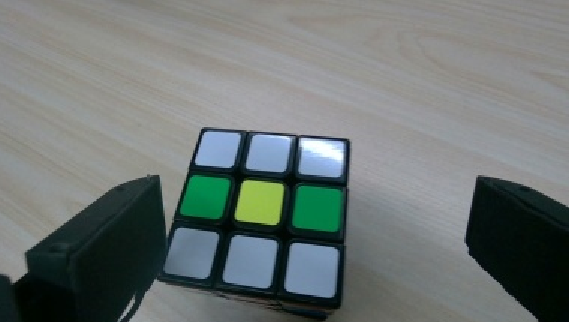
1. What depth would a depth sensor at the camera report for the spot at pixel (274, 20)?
It's 9.1 in away.
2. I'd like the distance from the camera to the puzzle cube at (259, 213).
Its depth is about 4.2 in.
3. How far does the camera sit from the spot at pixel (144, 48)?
About 9.0 in.
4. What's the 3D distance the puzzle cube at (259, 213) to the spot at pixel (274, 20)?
Somewhere around 6.7 in.
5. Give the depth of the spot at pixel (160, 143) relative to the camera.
Approximately 7.4 in.
